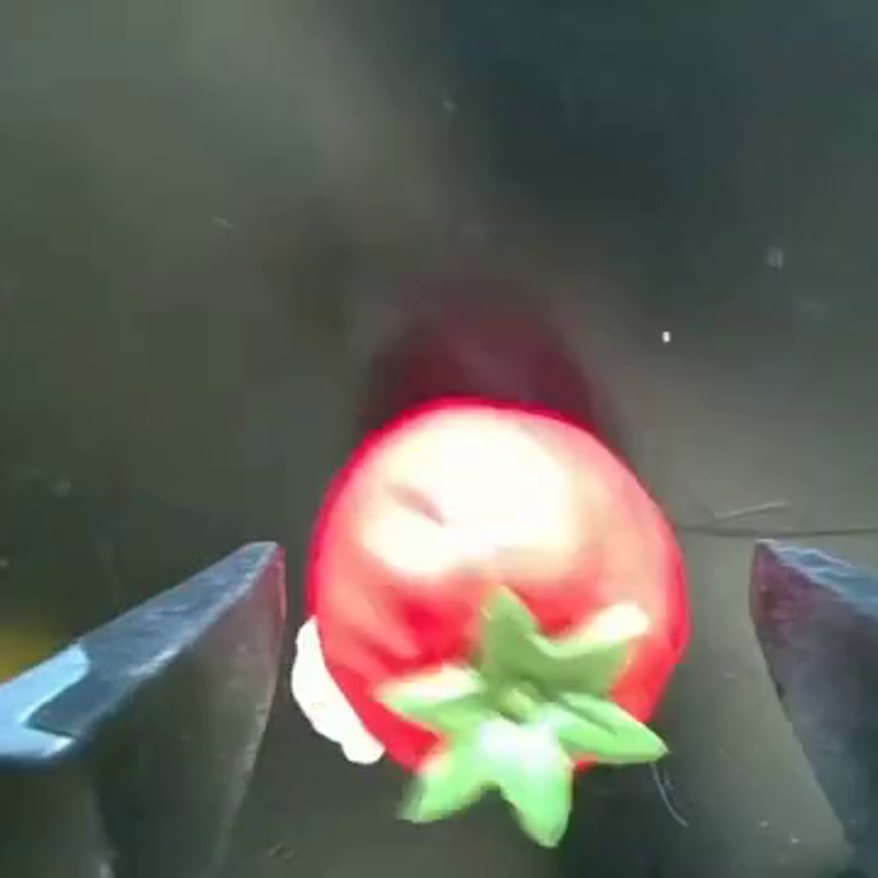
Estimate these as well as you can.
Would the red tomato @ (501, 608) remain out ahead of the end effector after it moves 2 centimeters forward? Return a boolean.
false
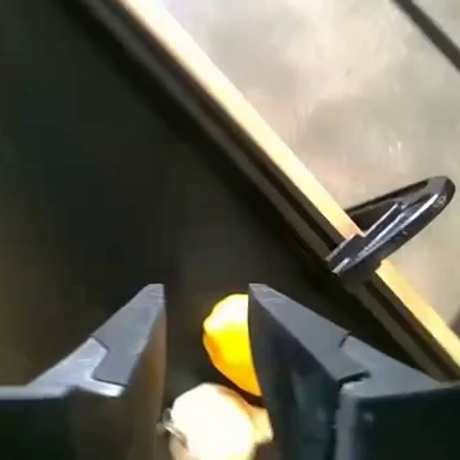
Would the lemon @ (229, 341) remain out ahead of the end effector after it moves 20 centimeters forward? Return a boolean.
false
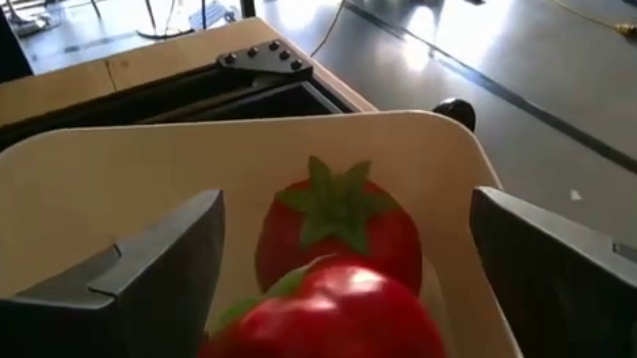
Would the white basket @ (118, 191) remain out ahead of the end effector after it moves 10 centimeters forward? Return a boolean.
false
